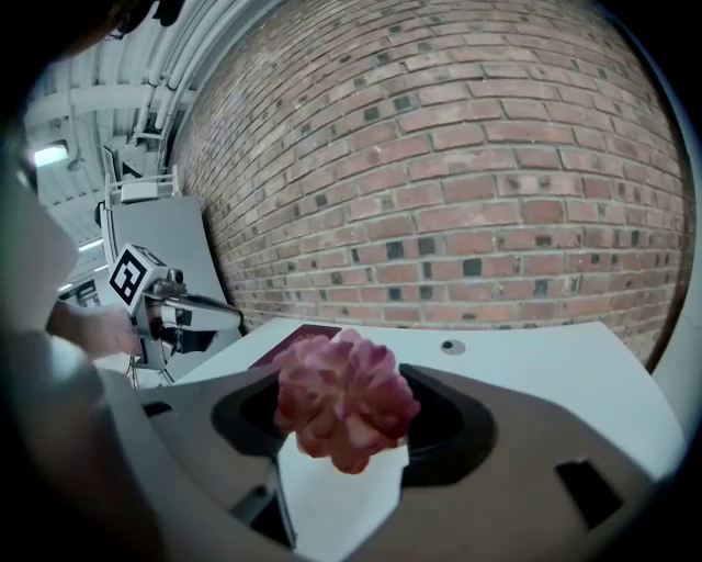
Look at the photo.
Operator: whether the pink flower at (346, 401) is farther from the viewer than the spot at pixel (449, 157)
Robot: No.
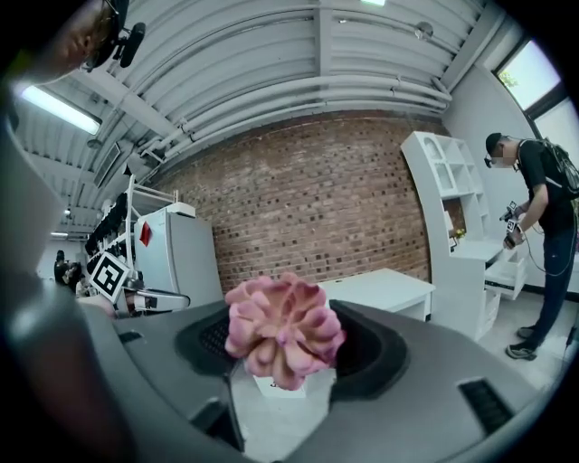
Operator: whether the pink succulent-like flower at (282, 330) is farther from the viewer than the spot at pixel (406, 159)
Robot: No.
